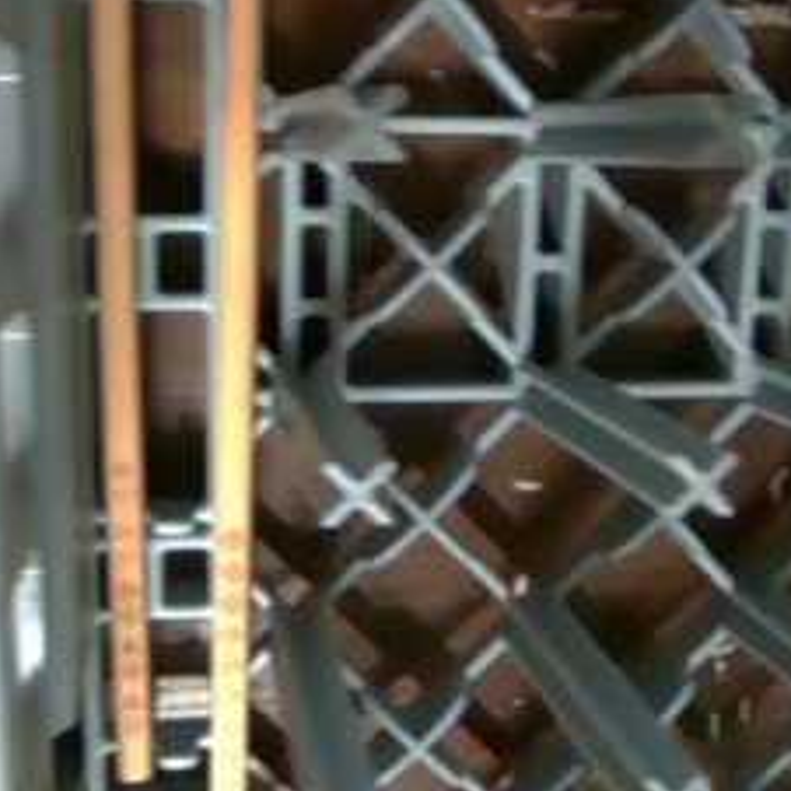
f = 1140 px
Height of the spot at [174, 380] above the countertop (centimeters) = 0
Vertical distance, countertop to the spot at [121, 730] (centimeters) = 2
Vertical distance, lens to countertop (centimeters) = 24
